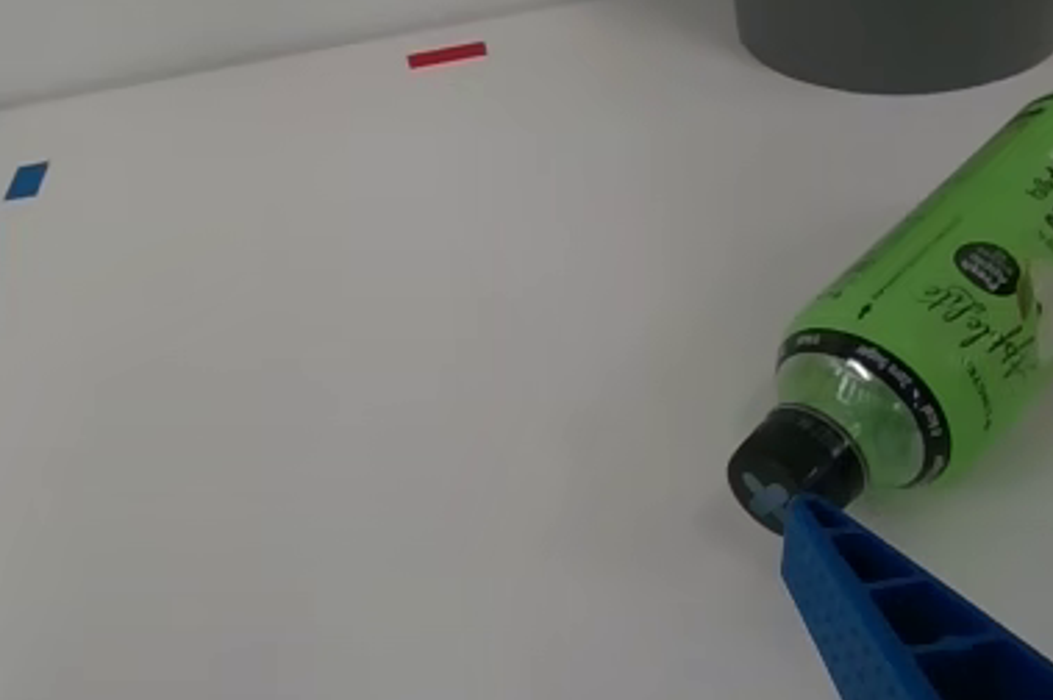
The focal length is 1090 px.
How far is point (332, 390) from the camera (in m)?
0.414
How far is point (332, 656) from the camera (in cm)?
31.7
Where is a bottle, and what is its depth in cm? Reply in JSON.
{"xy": [948, 309], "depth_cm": 30.5}
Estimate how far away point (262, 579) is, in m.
0.345
